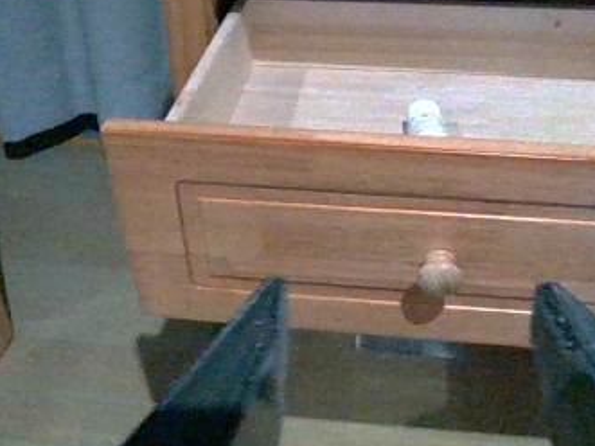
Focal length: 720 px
The side offset from the fingertips to the drawer knob at column 435, row 274 works out to 4.0 cm to the right.
The approach depth from the fingertips to the drawer knob at column 435, row 274 is about 21.2 cm.
